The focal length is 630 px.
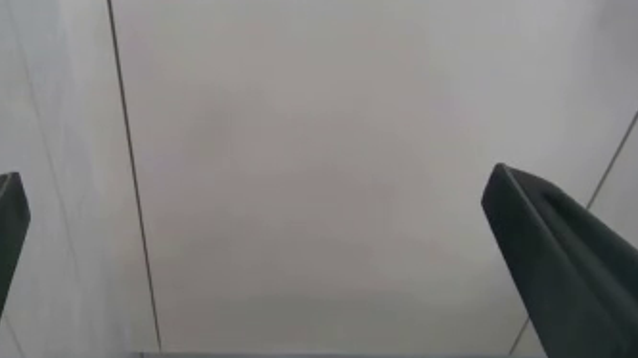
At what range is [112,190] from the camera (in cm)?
52.3

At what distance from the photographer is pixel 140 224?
556 millimetres

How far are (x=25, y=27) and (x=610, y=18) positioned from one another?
0.39 m

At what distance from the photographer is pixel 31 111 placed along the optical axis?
0.33 metres

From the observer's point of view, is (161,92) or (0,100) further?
(161,92)

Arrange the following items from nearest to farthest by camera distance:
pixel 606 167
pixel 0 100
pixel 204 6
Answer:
pixel 0 100, pixel 204 6, pixel 606 167

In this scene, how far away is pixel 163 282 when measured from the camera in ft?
2.01

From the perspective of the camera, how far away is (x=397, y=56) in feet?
1.56

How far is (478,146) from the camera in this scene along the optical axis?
0.54 m

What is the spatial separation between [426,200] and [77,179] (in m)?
0.30

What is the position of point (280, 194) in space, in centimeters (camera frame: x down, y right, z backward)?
(1.4, -3.5, -55.1)

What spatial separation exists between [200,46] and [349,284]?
1.001 ft

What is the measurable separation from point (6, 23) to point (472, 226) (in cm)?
44.9

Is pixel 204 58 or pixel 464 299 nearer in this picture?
pixel 204 58

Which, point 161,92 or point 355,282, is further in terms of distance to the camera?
point 355,282

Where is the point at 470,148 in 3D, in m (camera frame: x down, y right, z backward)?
(-0.024, 0.121, -0.544)

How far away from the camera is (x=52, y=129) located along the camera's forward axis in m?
0.37

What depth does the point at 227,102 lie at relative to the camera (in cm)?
48.2

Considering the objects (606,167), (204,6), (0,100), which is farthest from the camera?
(606,167)

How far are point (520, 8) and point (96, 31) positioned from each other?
29.5cm

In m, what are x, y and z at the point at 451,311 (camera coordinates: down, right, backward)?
(0.143, 0.138, -0.693)

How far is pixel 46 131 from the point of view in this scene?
35.7cm

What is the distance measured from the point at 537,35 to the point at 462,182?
0.460 ft
